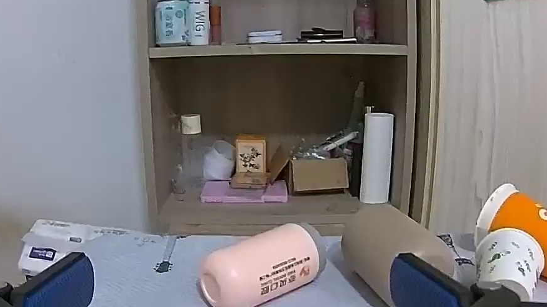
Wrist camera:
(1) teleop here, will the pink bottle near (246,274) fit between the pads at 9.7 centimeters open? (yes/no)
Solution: Yes.
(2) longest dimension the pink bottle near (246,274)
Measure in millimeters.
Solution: It comes to about 124 millimeters.
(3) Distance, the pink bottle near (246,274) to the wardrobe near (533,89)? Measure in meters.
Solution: roughly 0.648 meters
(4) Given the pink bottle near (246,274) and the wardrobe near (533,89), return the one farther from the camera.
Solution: It would be the wardrobe.
